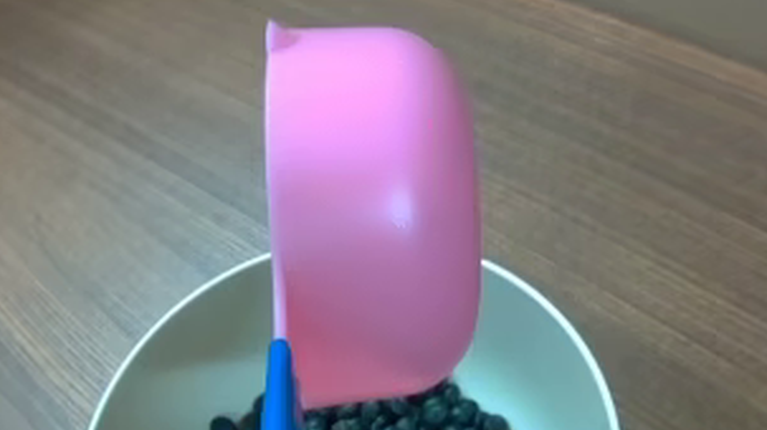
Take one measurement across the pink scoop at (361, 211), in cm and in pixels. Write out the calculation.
Physical size ≈ 3.2 cm
Opposite edges: (268, 216), (476, 205)
Apparent size = √((476 − 268)² + (216 − 205)²) = 208 px
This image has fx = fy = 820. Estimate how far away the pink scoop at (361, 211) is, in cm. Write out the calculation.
Depth = focal length × physical size ÷ apparent size = 820 × 3.2 ÷ 208 = 12.6 cm
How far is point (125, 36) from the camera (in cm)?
58.6
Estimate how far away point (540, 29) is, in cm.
48.6
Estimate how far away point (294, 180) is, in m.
0.119
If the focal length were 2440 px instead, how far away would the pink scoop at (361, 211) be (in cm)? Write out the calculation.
Depth = focal length × physical size ÷ apparent size = 2440 × 3.2 ÷ 208 = 37.5 cm
